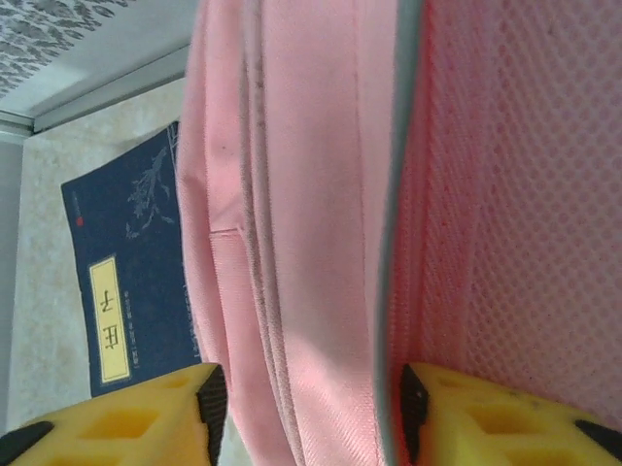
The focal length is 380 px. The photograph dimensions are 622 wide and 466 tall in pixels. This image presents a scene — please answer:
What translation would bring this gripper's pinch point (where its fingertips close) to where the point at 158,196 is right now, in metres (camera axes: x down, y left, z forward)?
(-0.065, 0.113, 0.187)

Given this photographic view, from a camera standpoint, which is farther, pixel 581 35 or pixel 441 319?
pixel 441 319

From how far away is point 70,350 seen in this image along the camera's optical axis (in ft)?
1.367

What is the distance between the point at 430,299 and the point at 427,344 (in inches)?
0.42

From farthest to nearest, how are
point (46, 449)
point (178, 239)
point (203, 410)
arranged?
point (178, 239) > point (203, 410) > point (46, 449)

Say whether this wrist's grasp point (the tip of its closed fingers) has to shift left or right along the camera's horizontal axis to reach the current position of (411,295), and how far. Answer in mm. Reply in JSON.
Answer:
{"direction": "right", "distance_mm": 22}

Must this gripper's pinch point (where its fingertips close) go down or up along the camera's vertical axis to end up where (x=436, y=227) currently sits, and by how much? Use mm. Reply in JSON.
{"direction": "up", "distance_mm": 37}

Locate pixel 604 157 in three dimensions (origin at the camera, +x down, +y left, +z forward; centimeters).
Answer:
(-1.4, -5.1, 6.5)

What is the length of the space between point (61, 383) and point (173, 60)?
37.4 cm

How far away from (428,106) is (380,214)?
2.4 cm

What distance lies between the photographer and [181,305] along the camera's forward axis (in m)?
0.258

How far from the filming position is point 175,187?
0.893 feet

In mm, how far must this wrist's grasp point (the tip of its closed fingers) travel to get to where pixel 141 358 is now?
222

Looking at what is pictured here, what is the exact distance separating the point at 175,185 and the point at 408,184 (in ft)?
0.745

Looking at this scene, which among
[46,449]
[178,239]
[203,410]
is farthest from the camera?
[178,239]

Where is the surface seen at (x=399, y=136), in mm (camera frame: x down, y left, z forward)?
(-20, -18, 76)

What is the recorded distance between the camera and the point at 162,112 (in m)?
0.311

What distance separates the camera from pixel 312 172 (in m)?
0.092

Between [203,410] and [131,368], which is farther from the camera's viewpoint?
[131,368]

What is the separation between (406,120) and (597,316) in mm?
51

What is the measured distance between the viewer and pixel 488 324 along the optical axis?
8.2 centimetres

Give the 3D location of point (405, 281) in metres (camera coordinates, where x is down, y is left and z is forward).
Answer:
(0.010, -0.021, 0.085)

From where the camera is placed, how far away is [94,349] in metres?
0.296

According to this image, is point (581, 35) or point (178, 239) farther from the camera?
point (178, 239)

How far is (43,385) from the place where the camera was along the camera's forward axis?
1.538ft

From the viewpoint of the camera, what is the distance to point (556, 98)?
0.067 metres

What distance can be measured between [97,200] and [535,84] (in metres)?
0.324
